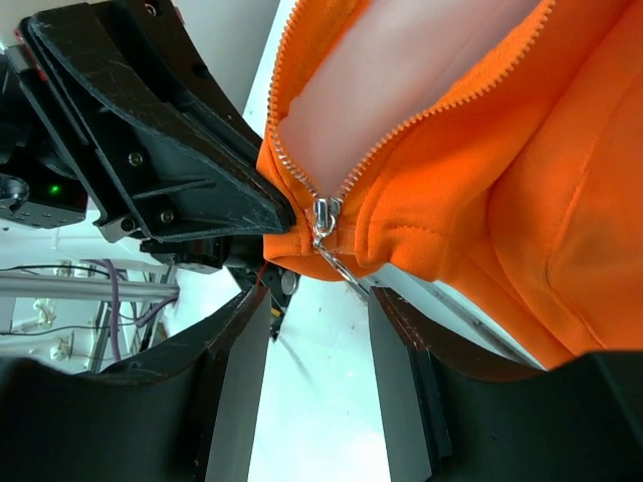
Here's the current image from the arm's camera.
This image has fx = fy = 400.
Prompt: Shifting my gaze from the zipper at (327, 208) to the jacket at (474, 185) in this shot, do my eyes move left or right?
Response: right

Prompt: From the viewpoint of someone looking back toward the camera, is the zipper at (327, 208) left of the jacket at (474, 185)?
Response: no

